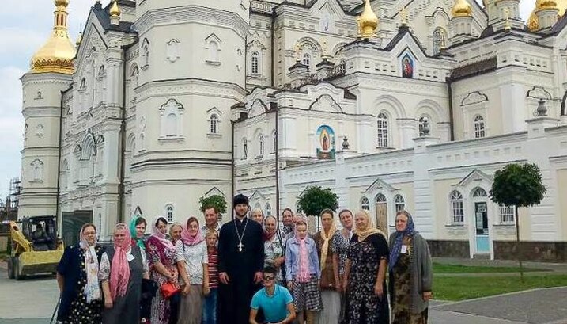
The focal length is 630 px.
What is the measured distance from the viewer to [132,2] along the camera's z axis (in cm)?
4356

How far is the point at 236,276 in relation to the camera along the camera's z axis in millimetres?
7750

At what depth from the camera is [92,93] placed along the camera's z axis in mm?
43094

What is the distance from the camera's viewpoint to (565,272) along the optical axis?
625 inches

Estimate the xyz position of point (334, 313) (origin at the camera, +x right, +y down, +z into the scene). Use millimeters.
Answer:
(650, 1909, 7898)

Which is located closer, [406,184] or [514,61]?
[406,184]

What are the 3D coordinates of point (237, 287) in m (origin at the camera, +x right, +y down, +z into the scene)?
(-0.57, 1.56, 7.73)

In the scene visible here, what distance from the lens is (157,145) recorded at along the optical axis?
106 feet

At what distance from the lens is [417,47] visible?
104ft

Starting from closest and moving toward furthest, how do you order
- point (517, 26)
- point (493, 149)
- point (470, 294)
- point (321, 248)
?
point (321, 248) < point (470, 294) < point (493, 149) < point (517, 26)

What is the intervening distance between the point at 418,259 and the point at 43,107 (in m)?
49.4

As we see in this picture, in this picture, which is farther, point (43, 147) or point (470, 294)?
point (43, 147)

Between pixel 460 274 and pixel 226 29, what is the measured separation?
845 inches

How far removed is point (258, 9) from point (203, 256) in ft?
108

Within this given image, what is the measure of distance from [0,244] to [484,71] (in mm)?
33152

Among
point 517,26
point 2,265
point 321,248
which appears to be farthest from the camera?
point 517,26

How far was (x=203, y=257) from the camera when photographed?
7.74 m

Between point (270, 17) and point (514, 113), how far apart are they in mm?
16320

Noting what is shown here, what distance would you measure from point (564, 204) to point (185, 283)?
554 inches

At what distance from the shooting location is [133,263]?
7.16m

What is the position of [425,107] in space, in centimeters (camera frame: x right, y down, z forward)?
(728, -280, 3212)

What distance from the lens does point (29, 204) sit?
168 feet
